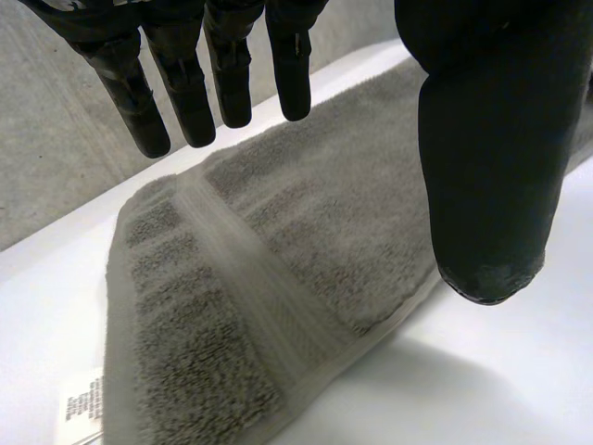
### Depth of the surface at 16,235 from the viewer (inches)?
20.1 in

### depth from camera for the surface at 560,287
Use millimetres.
151 mm

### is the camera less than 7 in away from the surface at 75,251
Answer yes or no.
no

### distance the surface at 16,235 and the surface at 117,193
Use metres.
0.146 m

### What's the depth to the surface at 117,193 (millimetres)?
541 mm

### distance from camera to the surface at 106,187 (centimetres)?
57.9 cm

